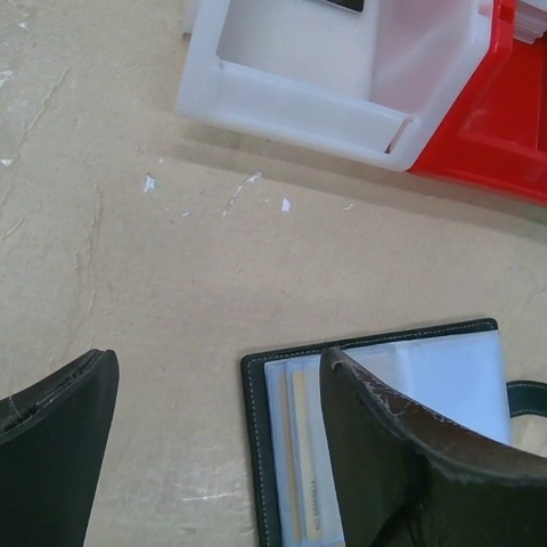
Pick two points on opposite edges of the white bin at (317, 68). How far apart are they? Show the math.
Physical size ≈ 12.3 cm
Opposite edges: (181, 85), (464, 85)
Size in the image = 464 − 181 = 283 px
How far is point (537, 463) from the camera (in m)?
0.066
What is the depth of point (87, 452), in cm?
11.7
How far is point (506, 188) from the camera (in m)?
0.260
